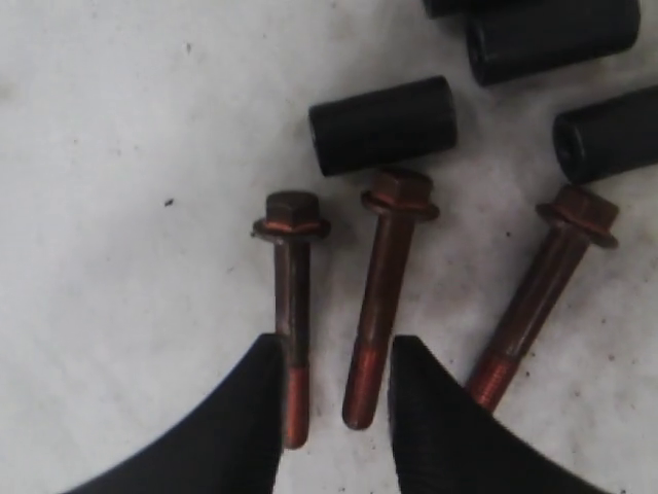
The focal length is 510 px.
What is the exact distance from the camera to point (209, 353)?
153 millimetres

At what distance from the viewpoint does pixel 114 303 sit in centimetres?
15.1

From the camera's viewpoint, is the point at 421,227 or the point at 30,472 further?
the point at 30,472

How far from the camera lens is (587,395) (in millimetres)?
147

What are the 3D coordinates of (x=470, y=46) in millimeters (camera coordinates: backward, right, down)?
(-114, 31, -40)

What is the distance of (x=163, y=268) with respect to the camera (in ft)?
0.483

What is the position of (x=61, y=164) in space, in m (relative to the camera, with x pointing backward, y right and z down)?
(-0.142, -0.074, -0.017)

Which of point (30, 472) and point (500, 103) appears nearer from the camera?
point (500, 103)

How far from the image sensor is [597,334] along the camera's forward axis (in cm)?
14.2

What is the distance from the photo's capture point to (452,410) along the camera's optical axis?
3.21 inches

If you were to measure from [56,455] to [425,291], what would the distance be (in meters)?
0.131

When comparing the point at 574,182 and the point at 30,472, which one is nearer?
the point at 574,182

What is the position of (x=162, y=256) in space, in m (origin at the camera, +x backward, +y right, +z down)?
(-0.146, -0.048, 0.009)

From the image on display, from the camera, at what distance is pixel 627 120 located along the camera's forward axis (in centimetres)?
11.3

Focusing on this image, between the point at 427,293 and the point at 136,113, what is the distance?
0.093 metres

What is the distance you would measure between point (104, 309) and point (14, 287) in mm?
27

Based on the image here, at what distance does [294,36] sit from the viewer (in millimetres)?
129

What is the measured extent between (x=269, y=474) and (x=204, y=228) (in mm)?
71

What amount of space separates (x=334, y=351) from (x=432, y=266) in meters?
0.038

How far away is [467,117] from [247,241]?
0.068m

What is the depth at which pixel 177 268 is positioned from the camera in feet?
0.482
